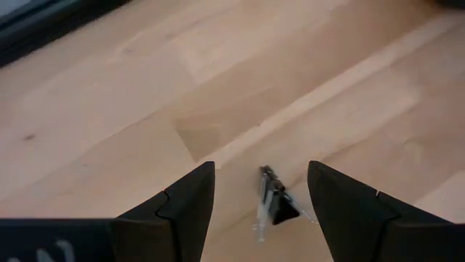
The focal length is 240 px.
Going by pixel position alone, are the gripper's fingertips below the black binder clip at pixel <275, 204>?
no

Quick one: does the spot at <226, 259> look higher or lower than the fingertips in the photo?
lower

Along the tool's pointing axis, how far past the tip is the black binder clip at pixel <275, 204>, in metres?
roughly 0.030 m

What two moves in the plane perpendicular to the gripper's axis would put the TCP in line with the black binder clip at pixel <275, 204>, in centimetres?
1.6 cm to the right / 3.9 cm down

